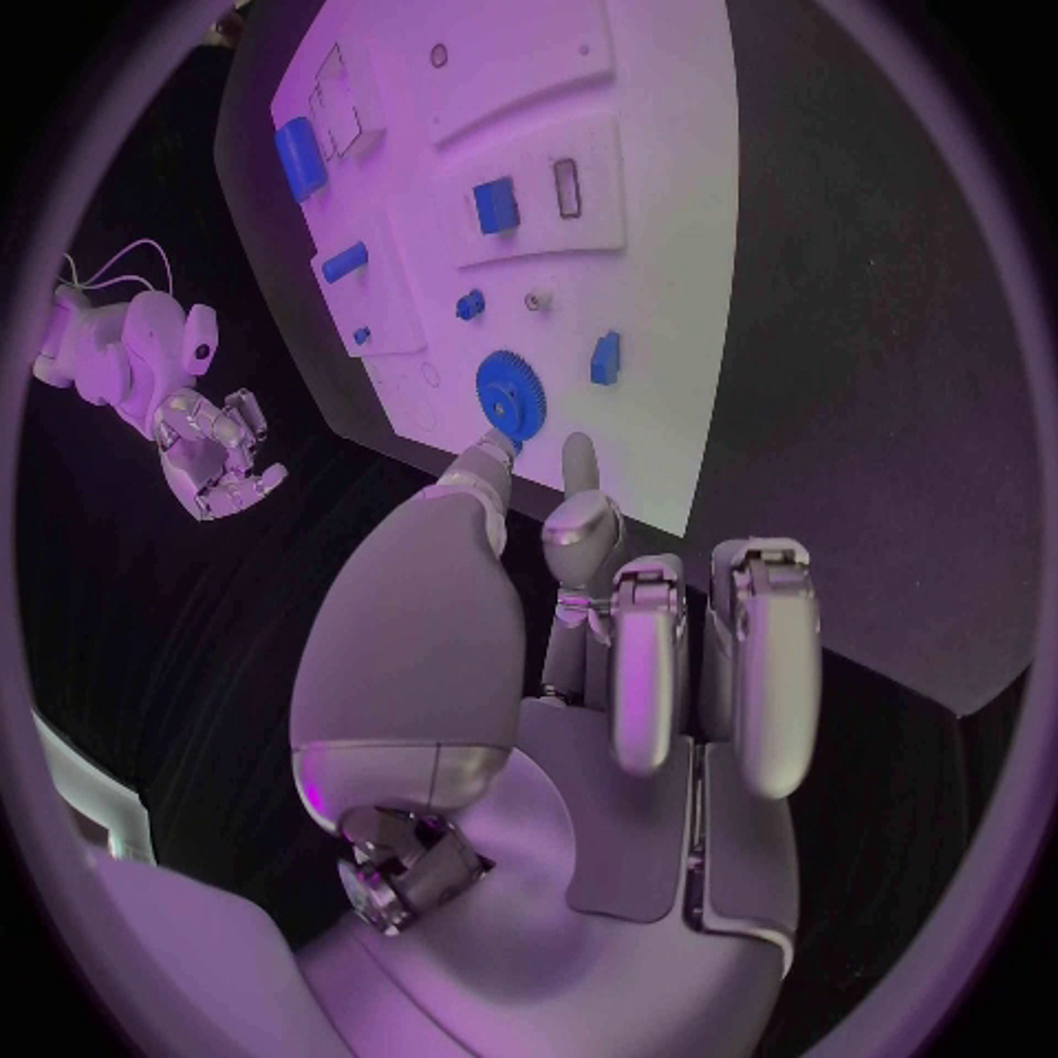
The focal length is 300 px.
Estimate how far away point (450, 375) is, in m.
0.260
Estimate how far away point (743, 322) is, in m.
0.112
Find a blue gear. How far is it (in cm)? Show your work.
Position in the image: (512, 397)
Edges: (481, 365), (540, 425)
Apparent span = sqrt((540 - 481)**2 + (425 - 365)**2) = 84 px
True span ~ 5.9 cm
Depth = focal length * true span / apparent span = 300 * 5.9 / 84 = 21.1 cm
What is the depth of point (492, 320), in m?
0.197
